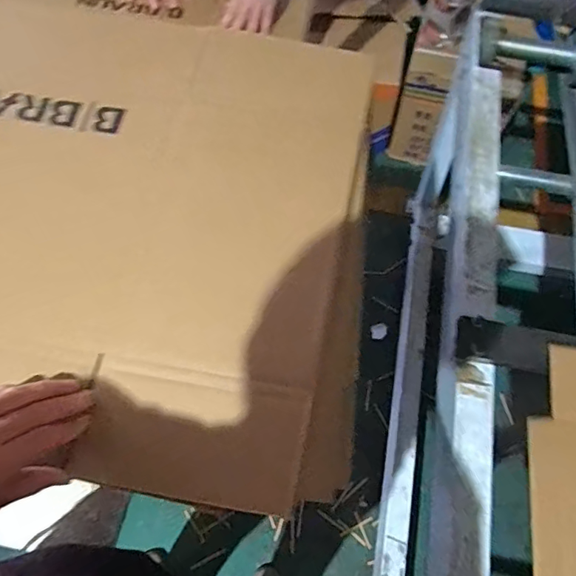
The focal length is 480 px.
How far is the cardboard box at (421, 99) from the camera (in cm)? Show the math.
Endpoints: (437, 48), (406, 163)
Real size: about 41.3 cm
Apparent size = sqrt((437 - 406)^2 + (163 - 48)^2) = 119 px
Distance from the camera = focal length * real size / apparent size = 480 * 41.3 / 119 = 166.6 cm
